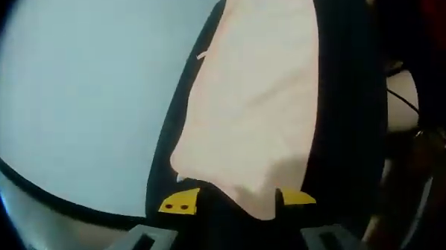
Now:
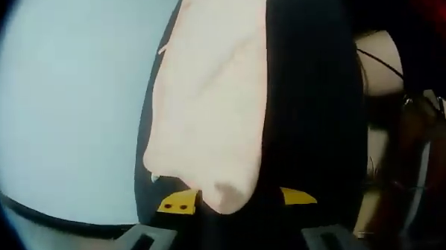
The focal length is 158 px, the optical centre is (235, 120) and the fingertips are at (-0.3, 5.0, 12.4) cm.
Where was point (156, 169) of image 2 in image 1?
[184, 170]
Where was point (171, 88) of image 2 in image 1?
[208, 96]
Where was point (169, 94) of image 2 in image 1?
[205, 101]
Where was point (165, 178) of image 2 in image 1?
[193, 180]
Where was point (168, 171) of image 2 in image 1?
[200, 175]
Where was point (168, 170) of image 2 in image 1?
[201, 174]
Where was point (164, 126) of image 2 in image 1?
[196, 131]
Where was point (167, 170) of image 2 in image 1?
[198, 174]
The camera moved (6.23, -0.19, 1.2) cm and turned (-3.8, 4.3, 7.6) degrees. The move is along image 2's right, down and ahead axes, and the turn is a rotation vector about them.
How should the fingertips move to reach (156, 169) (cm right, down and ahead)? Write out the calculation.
Same point in image 1: (184, 170)
Lens distortion: too large to triangulate
Depth by eye ≈ 30.9 cm
Right of the camera ≈ -17.8 cm
Down from the camera ≈ 10.8 cm
From the fingertips = (right, down, depth) - fingertips = (-17.8, 10.8, 30.9) - (-0.3, 5.0, 12.4) = (-17.5, 5.8, 18.5) cm
Would closing now pinch that exact spot? no
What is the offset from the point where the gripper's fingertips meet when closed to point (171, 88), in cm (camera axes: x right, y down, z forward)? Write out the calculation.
Same point in image 1: (208, 96)
Lens distortion: too large to triangulate
Depth by eye ≈ 31.9 cm
Right of the camera ≈ -13.9 cm
Down from the camera ≈ -7.1 cm
From the fingertips = (right, down, depth) - fingertips = (-13.9, -7.1, 31.9) - (-0.3, 5.0, 12.4) = (-13.6, -12.1, 19.5) cm
Would closing now pinch that exact spot? no
